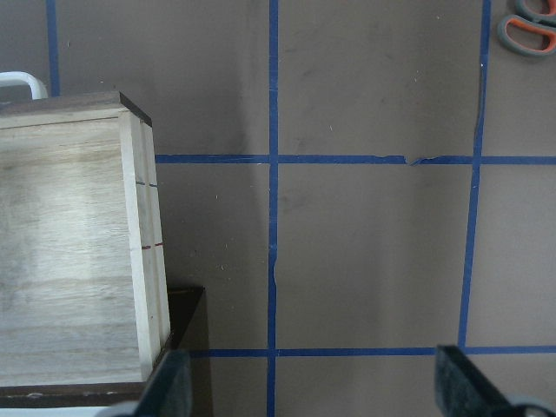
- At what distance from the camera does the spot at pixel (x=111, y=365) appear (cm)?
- The spot at pixel (x=111, y=365) is at a depth of 35.9 cm.
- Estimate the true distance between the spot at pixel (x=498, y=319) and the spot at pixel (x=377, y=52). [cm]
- From the spot at pixel (x=498, y=319) to the spot at pixel (x=377, y=52) it is 35.7 cm.
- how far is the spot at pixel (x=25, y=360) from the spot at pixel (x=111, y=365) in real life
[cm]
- Going straight from the spot at pixel (x=111, y=365) to the spot at pixel (x=25, y=360) covers 7.6 cm.
